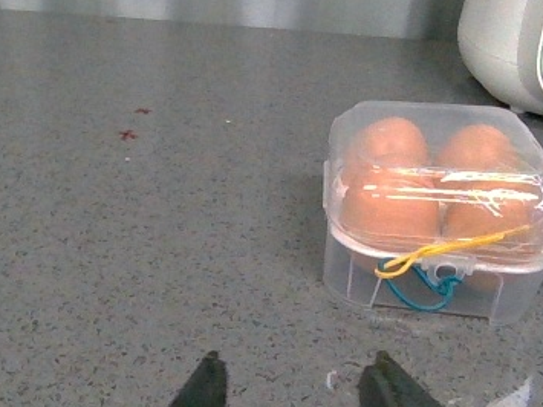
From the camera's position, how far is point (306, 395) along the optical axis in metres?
0.23

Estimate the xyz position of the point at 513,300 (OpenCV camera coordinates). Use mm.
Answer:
(106, 43, 272)

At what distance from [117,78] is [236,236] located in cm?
27.7

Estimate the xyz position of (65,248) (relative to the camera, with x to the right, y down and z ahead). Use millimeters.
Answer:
(-104, 23, 301)

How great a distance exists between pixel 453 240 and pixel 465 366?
52 mm

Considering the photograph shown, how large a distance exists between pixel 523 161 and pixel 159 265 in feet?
0.58

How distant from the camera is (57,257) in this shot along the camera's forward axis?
0.29 metres

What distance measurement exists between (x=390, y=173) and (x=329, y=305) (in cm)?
6.5

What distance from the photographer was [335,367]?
24.4 cm

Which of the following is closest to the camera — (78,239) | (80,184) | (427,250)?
(427,250)

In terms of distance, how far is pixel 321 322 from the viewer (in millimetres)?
268

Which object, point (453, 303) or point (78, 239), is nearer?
point (453, 303)

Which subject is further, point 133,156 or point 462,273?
point 133,156

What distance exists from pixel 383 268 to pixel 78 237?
0.512ft

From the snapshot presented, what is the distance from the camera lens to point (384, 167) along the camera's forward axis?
27.3cm

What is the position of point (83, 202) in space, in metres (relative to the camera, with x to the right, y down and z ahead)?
(-0.107, 0.000, 0.343)

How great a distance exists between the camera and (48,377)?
22.5cm

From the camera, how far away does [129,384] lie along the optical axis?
0.738 feet

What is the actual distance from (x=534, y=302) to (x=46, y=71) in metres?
0.44

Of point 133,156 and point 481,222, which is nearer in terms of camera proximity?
point 481,222

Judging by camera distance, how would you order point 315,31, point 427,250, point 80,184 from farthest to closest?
point 315,31 > point 80,184 > point 427,250

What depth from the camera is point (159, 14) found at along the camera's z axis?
2.428ft

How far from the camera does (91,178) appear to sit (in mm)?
369
